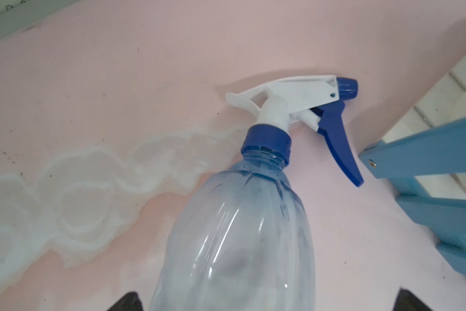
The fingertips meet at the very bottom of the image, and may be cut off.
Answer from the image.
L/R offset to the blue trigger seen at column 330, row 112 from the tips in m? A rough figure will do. 0.04 to the right
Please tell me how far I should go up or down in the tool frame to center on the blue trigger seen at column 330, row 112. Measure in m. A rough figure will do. 0.04 up
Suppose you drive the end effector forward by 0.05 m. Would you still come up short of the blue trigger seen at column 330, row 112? Yes
